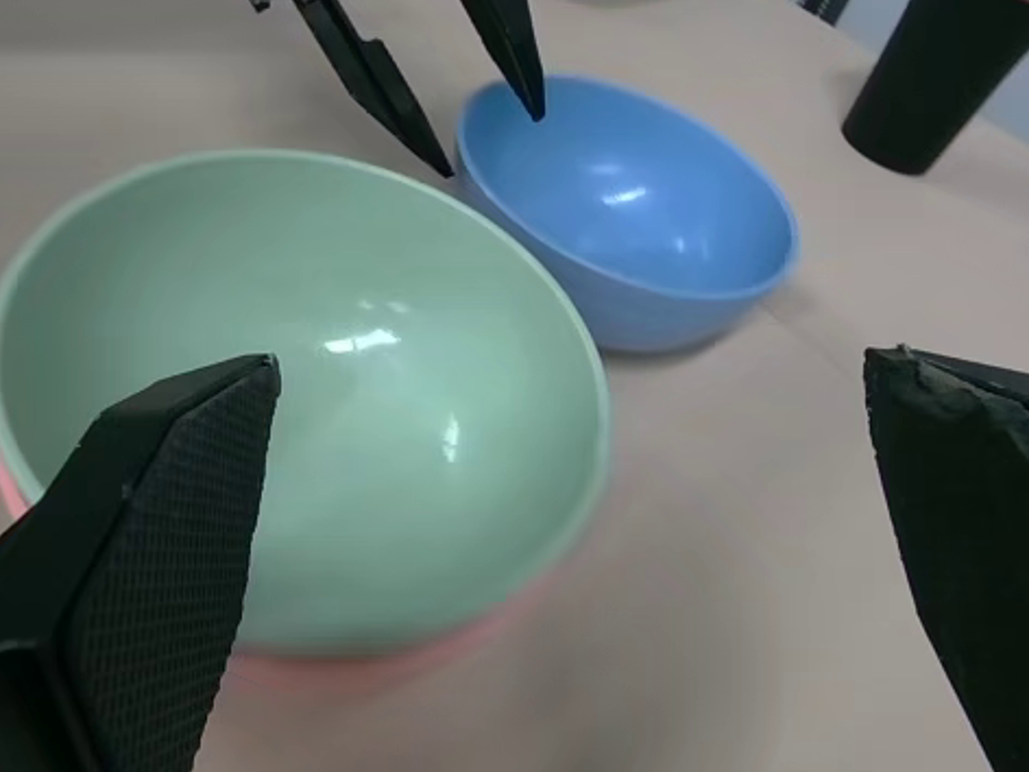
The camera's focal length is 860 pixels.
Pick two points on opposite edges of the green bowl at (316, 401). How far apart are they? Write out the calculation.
Real span ≈ 13.8 cm
Edges: (51, 222), (553, 561)
Span in the image = √((553 - 51)² + (561 - 222)²) = 606 px
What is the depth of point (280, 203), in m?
0.249
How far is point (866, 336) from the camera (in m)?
0.376
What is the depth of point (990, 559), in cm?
7.3
